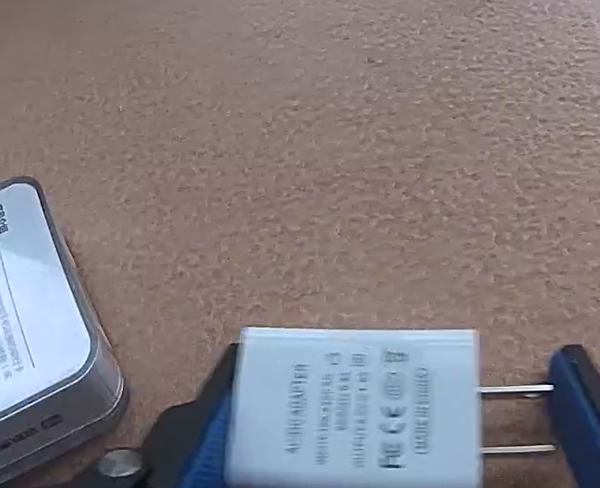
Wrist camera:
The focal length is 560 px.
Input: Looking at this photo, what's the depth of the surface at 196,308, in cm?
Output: 14 centimetres or so.
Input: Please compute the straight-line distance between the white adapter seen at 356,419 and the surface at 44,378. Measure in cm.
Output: Roughly 7 centimetres in a straight line.
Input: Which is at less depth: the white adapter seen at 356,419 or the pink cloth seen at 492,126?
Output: The nearer one is the white adapter.
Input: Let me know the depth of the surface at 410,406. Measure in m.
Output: 0.10 metres, roughly.
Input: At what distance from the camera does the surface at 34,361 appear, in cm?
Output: It's roughly 11 centimetres from the lens.
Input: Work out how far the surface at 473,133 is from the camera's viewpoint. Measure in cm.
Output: About 16 centimetres from the camera.
